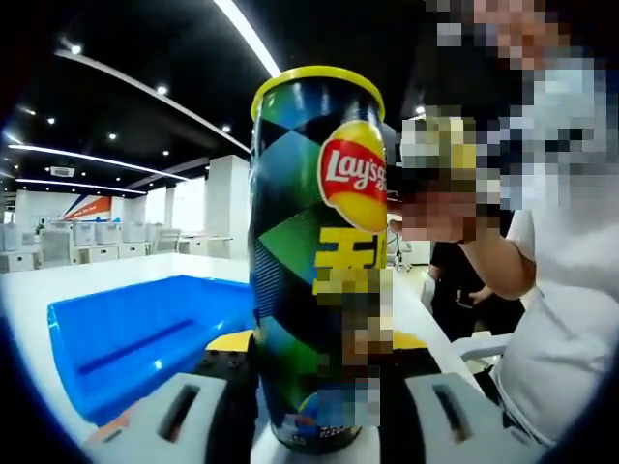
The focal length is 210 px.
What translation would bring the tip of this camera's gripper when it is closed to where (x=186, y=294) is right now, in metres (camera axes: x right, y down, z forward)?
(-0.190, 0.035, 0.125)

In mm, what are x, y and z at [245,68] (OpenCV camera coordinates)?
(-865, -2037, 1737)

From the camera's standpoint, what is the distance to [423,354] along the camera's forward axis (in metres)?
0.07

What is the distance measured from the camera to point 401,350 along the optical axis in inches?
3.03

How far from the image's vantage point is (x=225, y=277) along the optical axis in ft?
1.79

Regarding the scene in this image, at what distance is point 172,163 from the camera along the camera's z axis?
4.01 m

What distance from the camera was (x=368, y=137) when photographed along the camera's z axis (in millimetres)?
72

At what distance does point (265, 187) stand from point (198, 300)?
25.2cm

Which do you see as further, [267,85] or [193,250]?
[193,250]

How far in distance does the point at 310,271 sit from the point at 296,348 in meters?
0.03

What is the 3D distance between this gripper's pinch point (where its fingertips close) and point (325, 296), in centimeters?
6.4

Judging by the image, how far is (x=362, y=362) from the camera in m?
0.07

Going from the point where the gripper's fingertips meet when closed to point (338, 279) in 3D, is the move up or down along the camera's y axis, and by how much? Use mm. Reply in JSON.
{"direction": "up", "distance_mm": 36}

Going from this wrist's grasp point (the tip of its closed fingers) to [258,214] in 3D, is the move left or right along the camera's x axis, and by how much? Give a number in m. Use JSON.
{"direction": "left", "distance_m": 0.019}

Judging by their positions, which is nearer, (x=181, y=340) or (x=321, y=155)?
(x=321, y=155)

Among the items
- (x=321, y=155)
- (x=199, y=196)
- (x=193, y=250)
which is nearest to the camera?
(x=321, y=155)

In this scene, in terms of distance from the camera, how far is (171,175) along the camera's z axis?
4486 millimetres

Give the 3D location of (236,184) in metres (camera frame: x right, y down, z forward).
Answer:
(-1.641, -1.068, 3.879)

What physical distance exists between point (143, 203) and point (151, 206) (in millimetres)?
571

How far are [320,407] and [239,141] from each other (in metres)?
4.32

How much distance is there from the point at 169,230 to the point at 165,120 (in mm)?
2020

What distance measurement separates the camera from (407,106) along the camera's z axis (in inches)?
93.79

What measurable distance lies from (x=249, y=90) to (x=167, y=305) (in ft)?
9.79

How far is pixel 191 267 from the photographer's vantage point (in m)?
0.66

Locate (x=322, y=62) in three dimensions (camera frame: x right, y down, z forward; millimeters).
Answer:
(68, -1978, 1702)

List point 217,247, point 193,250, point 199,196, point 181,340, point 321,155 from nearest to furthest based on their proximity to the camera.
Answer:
point 321,155 < point 181,340 < point 193,250 < point 217,247 < point 199,196
